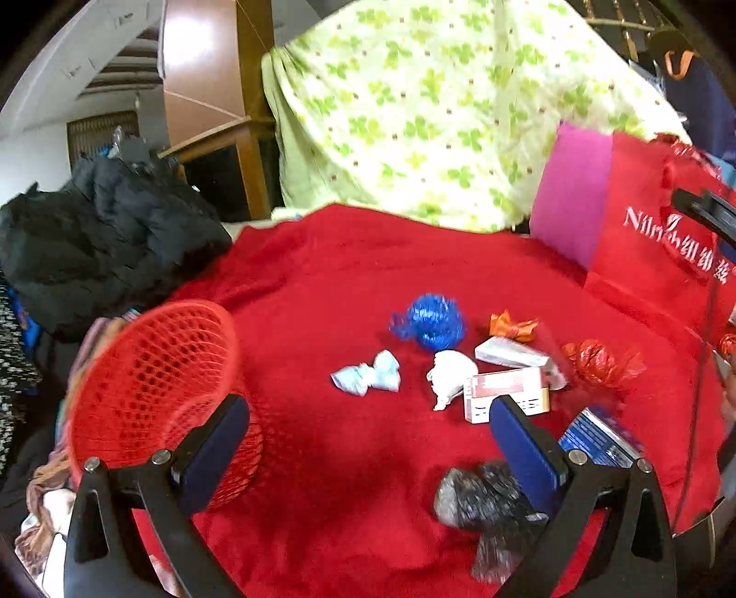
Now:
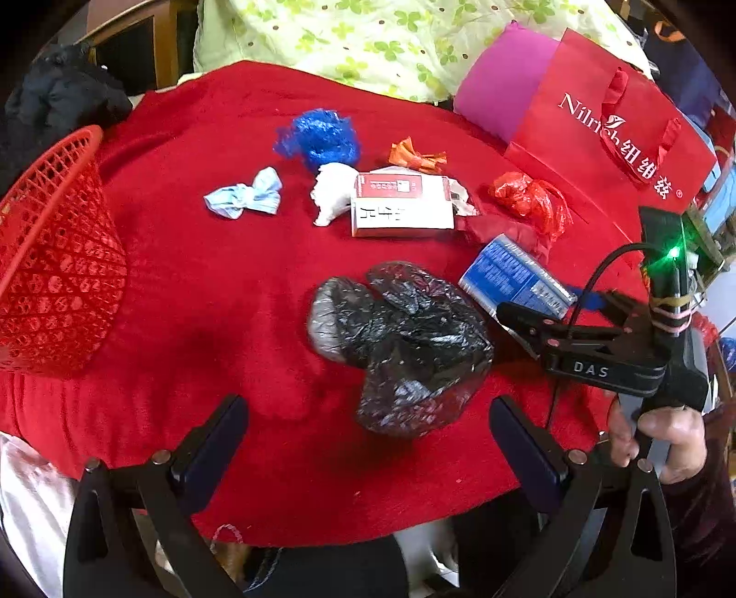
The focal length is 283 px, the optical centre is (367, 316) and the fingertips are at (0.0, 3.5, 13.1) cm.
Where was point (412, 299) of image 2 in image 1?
[515, 489]
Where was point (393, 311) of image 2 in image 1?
[500, 498]
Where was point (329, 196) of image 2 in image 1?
[445, 386]
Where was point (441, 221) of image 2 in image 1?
[538, 408]
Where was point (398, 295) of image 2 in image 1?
[504, 486]
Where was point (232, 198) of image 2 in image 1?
[357, 377]
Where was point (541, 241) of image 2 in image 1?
[619, 397]
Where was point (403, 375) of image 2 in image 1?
[505, 547]
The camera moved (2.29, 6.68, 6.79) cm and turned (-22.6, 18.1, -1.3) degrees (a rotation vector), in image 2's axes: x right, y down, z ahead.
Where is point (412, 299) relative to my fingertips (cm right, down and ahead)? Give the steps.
In image 1: (515, 489)
Lens distortion: too large to triangulate
Depth by eye ~ 17.0 cm
Right of the camera = (x - centre x) * depth / focal length = (412 - 367) * 17.0 / 283 = 2.7 cm
Down from the camera = (y - centre y) * depth / focal length = (299 - 316) * 17.0 / 283 = -1.0 cm
From the fingertips = (right, down, depth) - fingertips = (2.7, -1.0, 17.0) - (0.0, 3.5, 13.1) = (2.7, -4.5, 3.9) cm
Between the fingers? no
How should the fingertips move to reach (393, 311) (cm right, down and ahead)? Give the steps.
In image 1: (500, 498)
Lens distortion: too large to triangulate
Depth by eye ~ 17.1 cm
Right of the camera = (x - centre x) * depth / focal length = (393 - 367) * 17.1 / 283 = 1.6 cm
Down from the camera = (y - centre y) * depth / focal length = (311 - 316) * 17.1 / 283 = -0.3 cm
From the fingertips = (right, down, depth) - fingertips = (1.6, -0.3, 17.1) - (0.0, 3.5, 13.1) = (1.6, -3.8, 4.0) cm
Between the fingers? no
